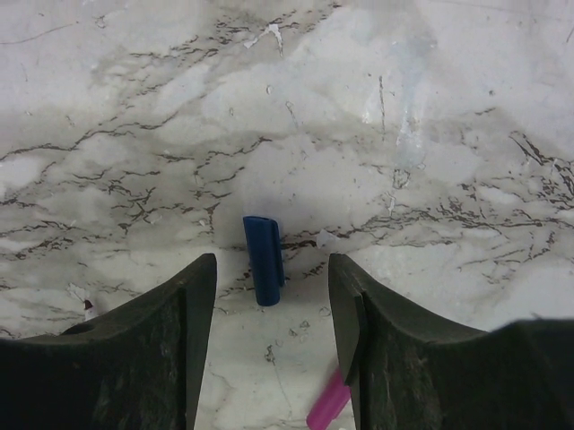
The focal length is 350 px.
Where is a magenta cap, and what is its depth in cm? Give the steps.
Position in the image: (335, 394)
Edges: (320, 396), (342, 409)
Size in pixels = sqrt((342 - 320)^2 + (409 - 396)^2) = 26 px
Actual size: about 1.3 cm
Depth = focal length * actual size / size in pixels = 350 * 1.3 / 26 = 17.5 cm
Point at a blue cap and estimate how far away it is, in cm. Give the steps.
Position in the image: (262, 230)
Edges: (250, 262), (280, 257)
Size in pixels = sqrt((280 - 250)^2 + (262 - 257)^2) = 30 px
Actual size: about 1.4 cm
Depth = focal length * actual size / size in pixels = 350 * 1.4 / 30 = 16.3 cm
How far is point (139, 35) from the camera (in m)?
0.145
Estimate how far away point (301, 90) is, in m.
0.149
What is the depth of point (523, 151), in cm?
15.2
